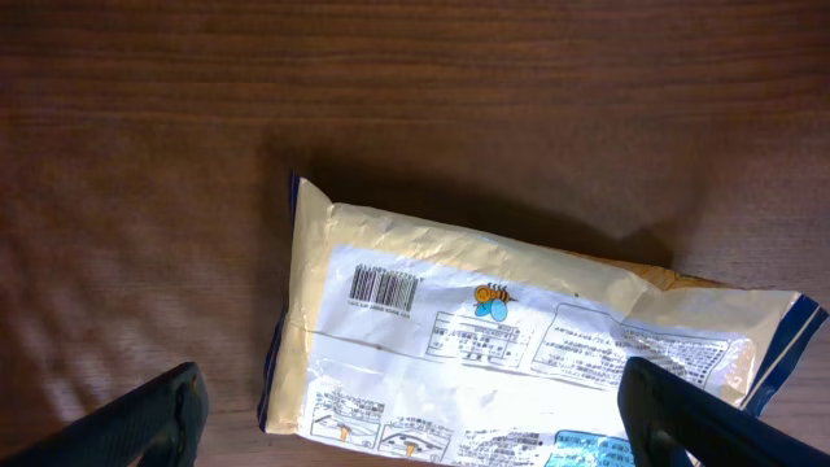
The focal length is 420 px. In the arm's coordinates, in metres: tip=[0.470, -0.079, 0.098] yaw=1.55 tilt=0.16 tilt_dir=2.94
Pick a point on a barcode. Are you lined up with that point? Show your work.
Barcode: pixel (381, 286)
Where the gripper would land: (409, 267)
Gap right in the image ≈ -0.011 m
Gap up in the image ≈ -0.007 m
Image right, in the arm's axes = (cos(yaw), sin(yaw)) = (cos(1.55), sin(1.55)) = (0.021, 1.000)
Image up, in the arm's axes = (-sin(yaw), cos(yaw)) = (-1.000, 0.021)
Move = gap right * image right + gap up * image up = -0.011 * (0.021, 1.000) + (-0.007) * (-1.000, 0.021) = (0.007, -0.011) m
Goal = tip + move = (0.470, -0.079) + (0.007, -0.011) = (0.477, -0.090) m
Length of the move = sqrt(0.007^2 + (-0.011)^2) = 0.013 m
Lined up (within 0.02 m)? 0.013 < 0.02, so yes
